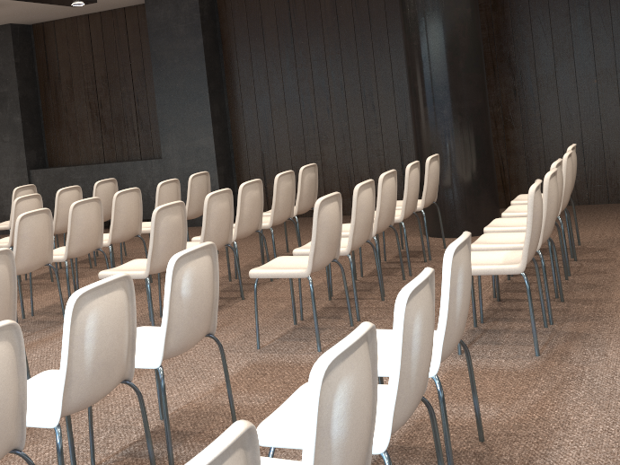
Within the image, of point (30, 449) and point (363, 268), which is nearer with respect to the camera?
point (30, 449)

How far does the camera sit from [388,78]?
9617mm

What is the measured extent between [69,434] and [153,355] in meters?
0.47

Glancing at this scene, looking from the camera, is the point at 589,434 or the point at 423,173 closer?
the point at 589,434

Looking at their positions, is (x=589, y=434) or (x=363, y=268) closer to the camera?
(x=589, y=434)

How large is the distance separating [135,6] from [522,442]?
918 centimetres

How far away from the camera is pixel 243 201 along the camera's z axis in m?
6.32

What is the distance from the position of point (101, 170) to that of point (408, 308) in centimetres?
949

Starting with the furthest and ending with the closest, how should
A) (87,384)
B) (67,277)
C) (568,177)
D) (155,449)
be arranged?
(67,277) → (568,177) → (155,449) → (87,384)

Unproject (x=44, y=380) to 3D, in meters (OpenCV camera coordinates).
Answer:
(-1.06, 0.58, 3.25)

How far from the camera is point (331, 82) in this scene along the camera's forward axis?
9.92 metres

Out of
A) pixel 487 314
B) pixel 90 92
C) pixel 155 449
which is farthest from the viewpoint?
pixel 90 92

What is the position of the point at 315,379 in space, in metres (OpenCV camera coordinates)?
(0.01, 0.31, 1.76)

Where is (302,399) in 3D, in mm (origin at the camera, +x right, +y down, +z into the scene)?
(-26, 554, 2757)

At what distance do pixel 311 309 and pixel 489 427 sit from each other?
239 centimetres

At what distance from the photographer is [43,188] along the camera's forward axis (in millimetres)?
11658

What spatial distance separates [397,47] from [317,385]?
823 cm

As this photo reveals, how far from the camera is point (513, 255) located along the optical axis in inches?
182

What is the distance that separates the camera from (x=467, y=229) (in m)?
7.82

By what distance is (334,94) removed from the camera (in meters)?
9.93

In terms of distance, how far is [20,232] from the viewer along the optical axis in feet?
18.9

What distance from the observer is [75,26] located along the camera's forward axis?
446 inches

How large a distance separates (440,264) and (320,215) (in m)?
2.30
